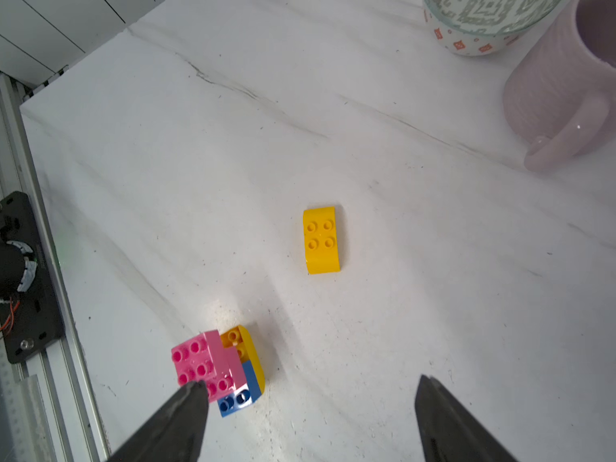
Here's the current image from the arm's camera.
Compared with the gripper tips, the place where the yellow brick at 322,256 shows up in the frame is higher.
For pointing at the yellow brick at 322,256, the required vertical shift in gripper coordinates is down.
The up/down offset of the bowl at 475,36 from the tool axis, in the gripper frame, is 13.3 cm up.
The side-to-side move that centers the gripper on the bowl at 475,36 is 14.7 cm right.
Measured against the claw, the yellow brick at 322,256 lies right.
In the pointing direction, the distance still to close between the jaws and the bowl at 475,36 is 23.3 cm.
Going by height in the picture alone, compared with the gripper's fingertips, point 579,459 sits lower.
